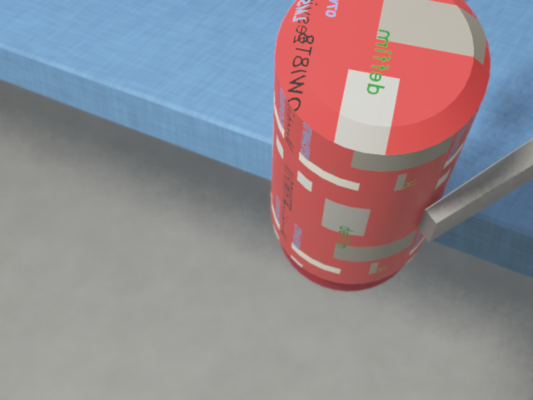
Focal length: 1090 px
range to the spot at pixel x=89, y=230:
61.5 inches
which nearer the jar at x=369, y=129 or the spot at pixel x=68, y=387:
the jar at x=369, y=129
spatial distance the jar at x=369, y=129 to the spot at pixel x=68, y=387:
43.4 inches
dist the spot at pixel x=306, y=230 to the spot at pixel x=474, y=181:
2.4 inches
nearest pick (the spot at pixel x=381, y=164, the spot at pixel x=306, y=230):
the spot at pixel x=381, y=164
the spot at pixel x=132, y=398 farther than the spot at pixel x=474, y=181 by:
37.7 inches
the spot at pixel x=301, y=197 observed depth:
14.3 inches
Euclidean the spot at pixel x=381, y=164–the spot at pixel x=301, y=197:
2.1 inches
